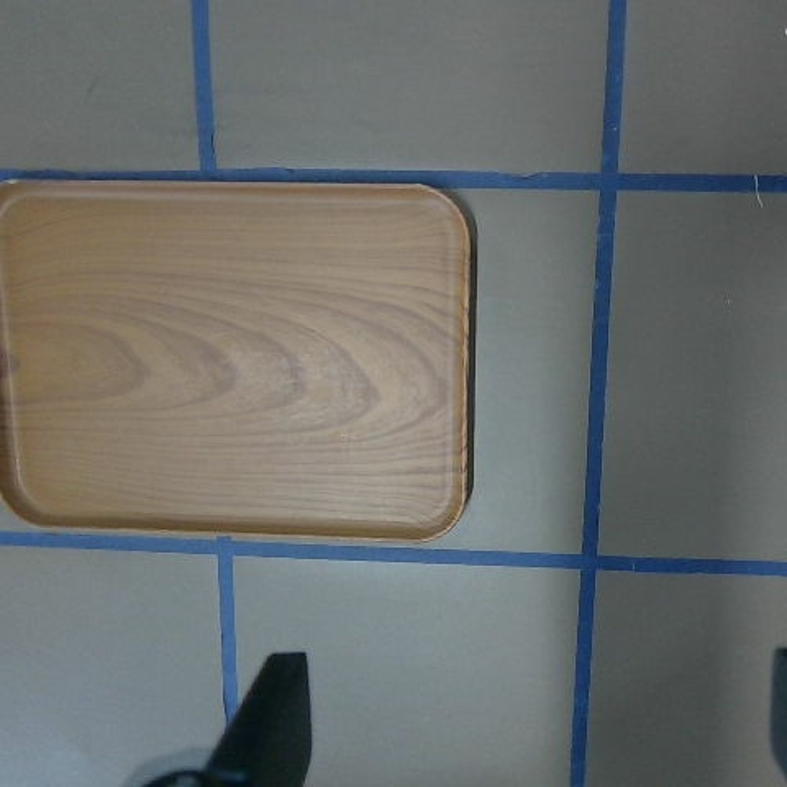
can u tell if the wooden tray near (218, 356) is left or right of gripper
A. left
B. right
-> A
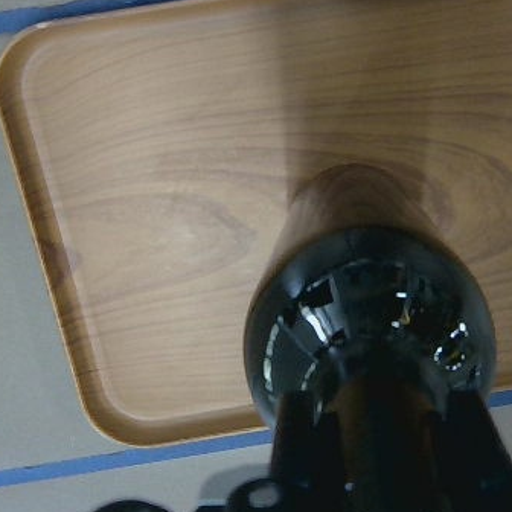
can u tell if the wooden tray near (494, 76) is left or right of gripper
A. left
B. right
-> B
